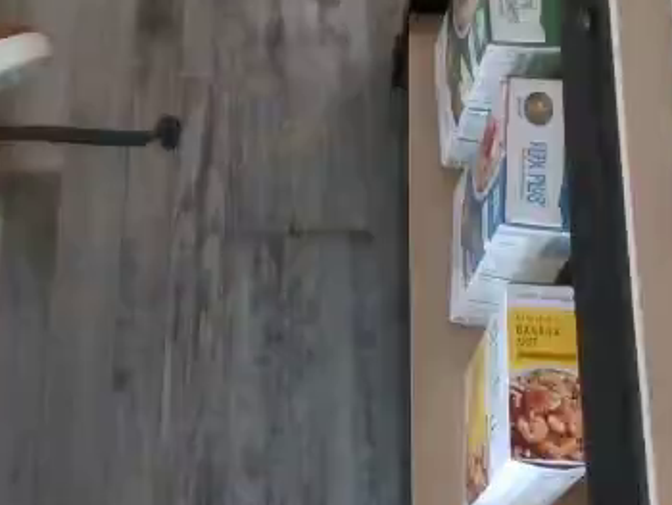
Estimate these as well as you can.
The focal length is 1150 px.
Question: depth check: the spot at pixel x=381, y=60 beyond the spot at pixel x=287, y=469?
Answer: yes

Question: Please report the distance between the lens and the spot at pixel x=375, y=56.
Answer: 121.3 centimetres

Question: Of the spot at pixel x=659, y=168 and the spot at pixel x=194, y=48, which is a longer way from the camera?
Answer: the spot at pixel x=194, y=48

Question: Please give distance of the spot at pixel x=287, y=469 from the spot at pixel x=381, y=60.
Answer: 43.8 centimetres

